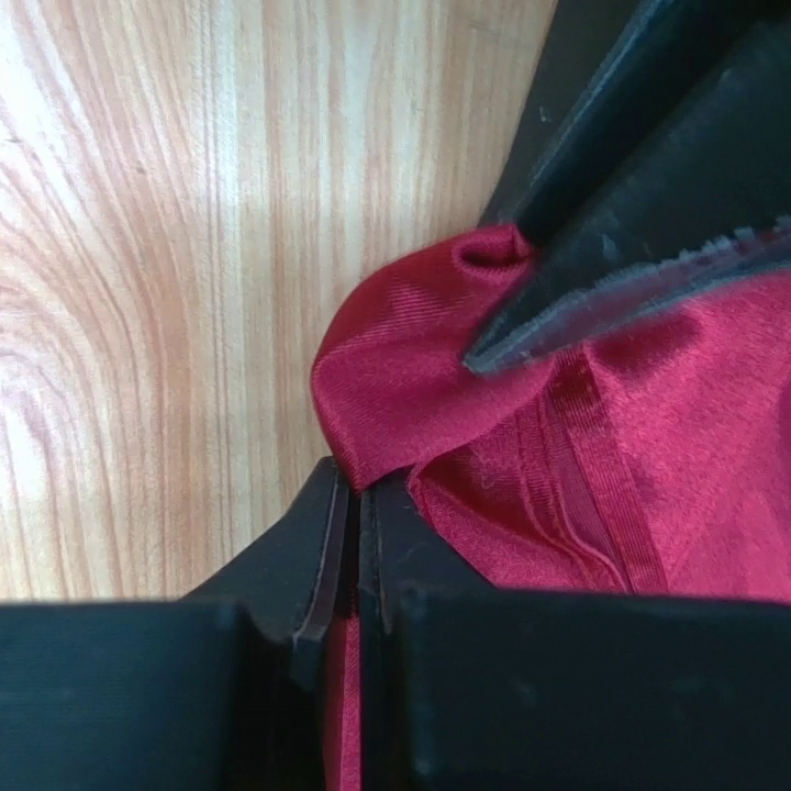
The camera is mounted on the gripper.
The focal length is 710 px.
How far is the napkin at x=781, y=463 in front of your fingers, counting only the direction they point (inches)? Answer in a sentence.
Only counting the approach direction, the napkin at x=781, y=463 is forward of the fingertip plane by 0.7 in.
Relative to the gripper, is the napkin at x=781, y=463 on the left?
no
